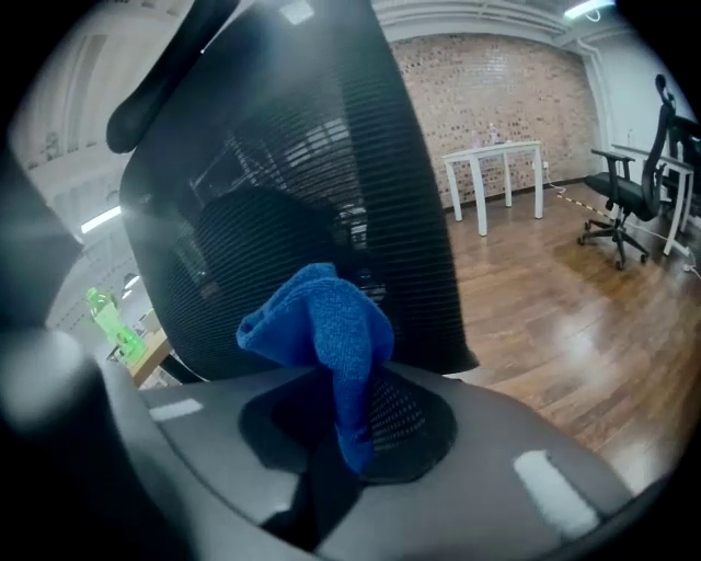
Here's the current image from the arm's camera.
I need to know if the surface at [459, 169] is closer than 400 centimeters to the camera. yes
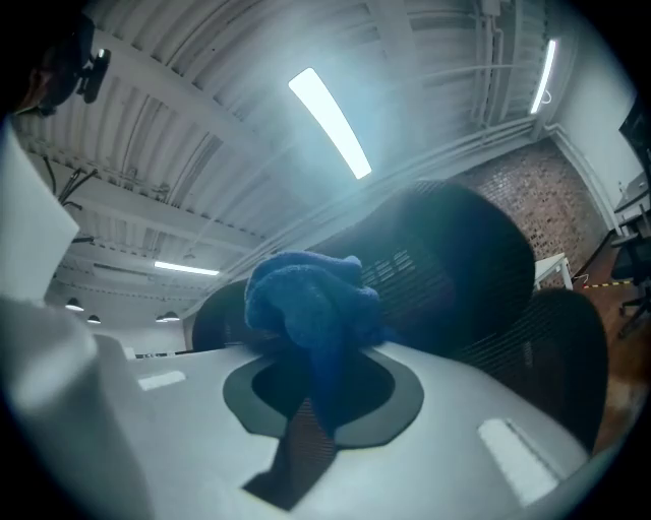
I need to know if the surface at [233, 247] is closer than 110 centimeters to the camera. no
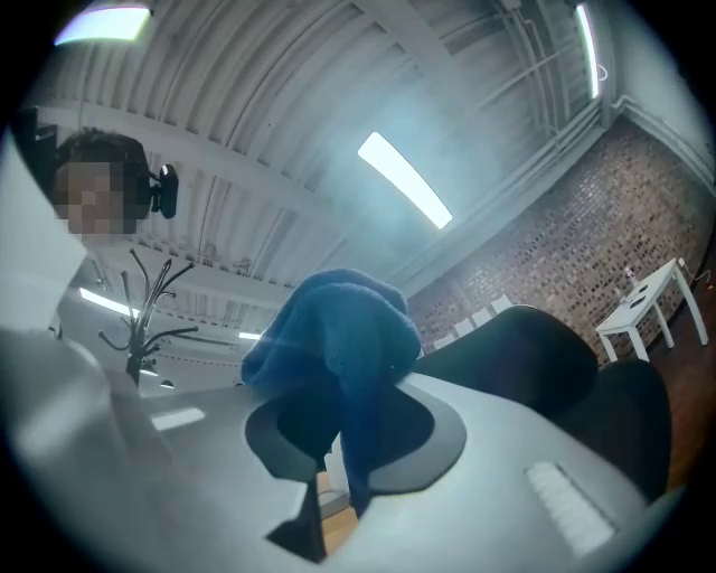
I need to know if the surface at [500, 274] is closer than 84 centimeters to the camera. no
